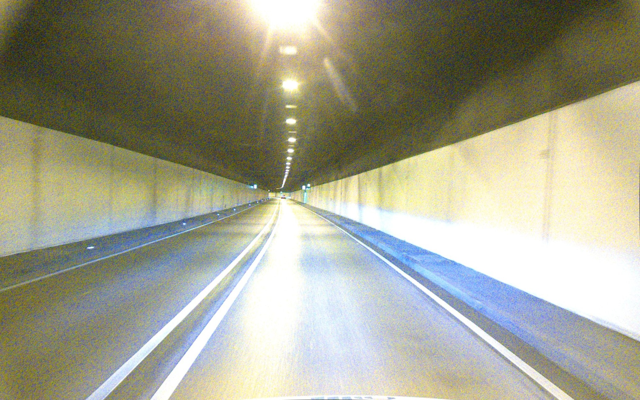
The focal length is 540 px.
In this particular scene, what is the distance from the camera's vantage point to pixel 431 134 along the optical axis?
15.0 meters

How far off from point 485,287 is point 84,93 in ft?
38.2

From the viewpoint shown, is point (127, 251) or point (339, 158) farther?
point (339, 158)

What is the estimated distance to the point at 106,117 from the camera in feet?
53.5

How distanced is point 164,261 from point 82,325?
20.4 ft

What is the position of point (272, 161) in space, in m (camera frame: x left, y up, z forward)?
(5.58, 3.60, 56.93)

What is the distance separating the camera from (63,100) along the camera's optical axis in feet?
43.9

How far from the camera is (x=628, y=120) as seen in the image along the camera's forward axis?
593 centimetres

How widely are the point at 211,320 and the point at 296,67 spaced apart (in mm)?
9694

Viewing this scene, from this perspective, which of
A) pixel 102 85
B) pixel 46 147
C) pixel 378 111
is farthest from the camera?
pixel 378 111

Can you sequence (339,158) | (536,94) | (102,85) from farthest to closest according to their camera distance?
(339,158) → (102,85) → (536,94)

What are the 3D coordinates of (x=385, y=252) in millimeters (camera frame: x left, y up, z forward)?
(-1686, -1469, 14989)

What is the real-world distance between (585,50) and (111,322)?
22.1 feet

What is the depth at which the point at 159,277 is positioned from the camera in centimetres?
994

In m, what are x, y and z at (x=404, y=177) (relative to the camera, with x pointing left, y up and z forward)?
(-2.71, 0.65, 18.51)

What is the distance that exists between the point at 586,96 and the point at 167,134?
20257 millimetres

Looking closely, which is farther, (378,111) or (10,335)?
(378,111)

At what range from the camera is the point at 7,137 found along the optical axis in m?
10.9

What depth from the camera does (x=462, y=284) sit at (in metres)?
8.85

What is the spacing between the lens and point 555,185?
7.61 m

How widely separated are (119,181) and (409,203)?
9567mm

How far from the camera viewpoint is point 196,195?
32366 millimetres

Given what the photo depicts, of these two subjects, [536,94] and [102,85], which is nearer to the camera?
[536,94]
